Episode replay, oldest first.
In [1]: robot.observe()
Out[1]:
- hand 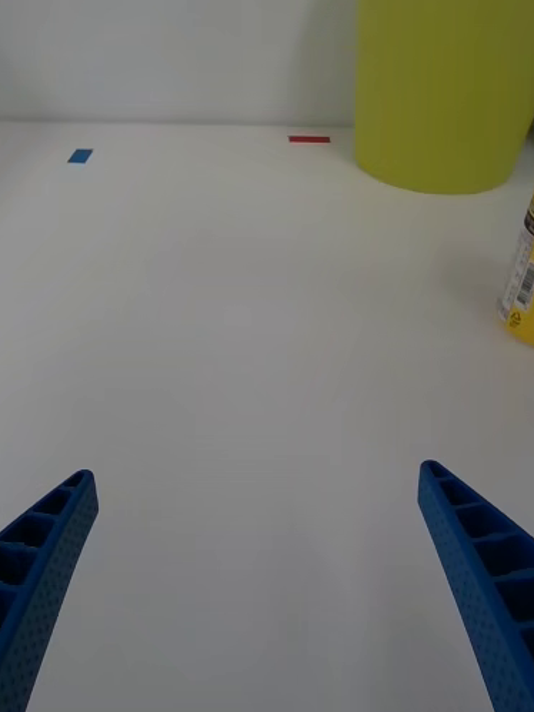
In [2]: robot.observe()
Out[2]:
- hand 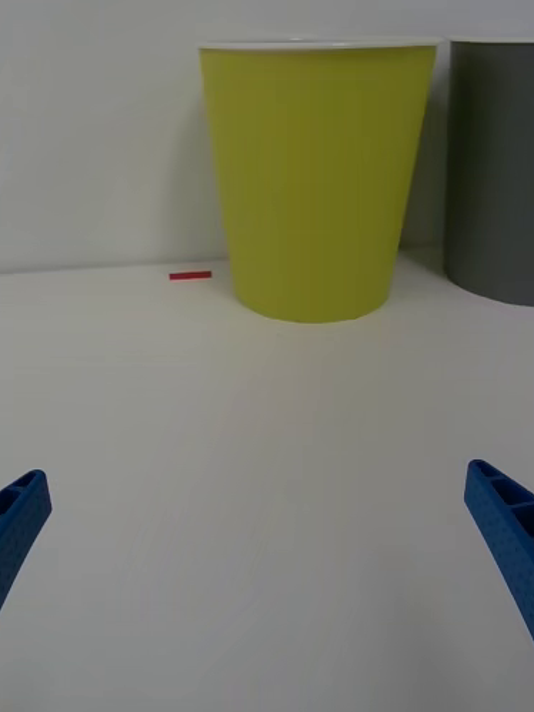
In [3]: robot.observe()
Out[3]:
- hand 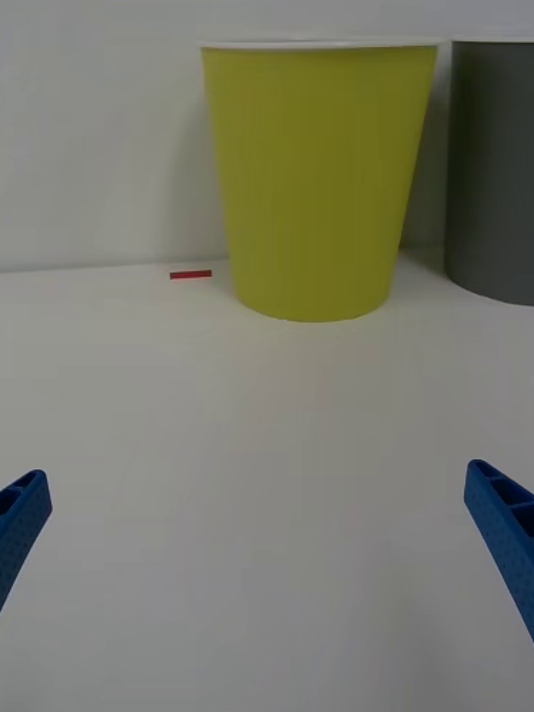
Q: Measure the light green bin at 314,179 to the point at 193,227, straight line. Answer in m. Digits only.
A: 0.223
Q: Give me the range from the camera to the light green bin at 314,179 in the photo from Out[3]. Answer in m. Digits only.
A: 0.430
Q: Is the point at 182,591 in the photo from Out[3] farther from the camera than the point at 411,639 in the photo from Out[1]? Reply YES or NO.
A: YES
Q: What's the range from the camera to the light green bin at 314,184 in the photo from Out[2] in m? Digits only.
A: 0.432
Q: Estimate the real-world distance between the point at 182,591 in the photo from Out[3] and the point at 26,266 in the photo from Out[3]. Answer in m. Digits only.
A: 0.465
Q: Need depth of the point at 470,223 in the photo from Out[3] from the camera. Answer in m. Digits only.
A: 0.525
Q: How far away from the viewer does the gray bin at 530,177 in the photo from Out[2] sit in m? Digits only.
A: 0.468
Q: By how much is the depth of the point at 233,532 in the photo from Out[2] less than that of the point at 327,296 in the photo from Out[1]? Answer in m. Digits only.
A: 0.086
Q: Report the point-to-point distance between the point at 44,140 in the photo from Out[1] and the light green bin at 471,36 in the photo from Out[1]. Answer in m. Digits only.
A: 0.441
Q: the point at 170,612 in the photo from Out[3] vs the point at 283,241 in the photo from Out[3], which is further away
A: point at 283,241 in the photo from Out[3]
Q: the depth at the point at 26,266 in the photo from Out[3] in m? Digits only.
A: 0.620
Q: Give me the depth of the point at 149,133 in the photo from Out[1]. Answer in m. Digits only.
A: 0.613
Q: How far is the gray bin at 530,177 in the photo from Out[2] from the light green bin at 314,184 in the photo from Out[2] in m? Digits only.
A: 0.191
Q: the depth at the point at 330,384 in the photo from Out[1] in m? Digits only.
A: 0.327
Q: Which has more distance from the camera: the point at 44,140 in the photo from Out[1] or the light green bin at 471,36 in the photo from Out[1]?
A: point at 44,140 in the photo from Out[1]
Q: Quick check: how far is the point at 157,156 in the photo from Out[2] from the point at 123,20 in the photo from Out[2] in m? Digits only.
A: 0.129
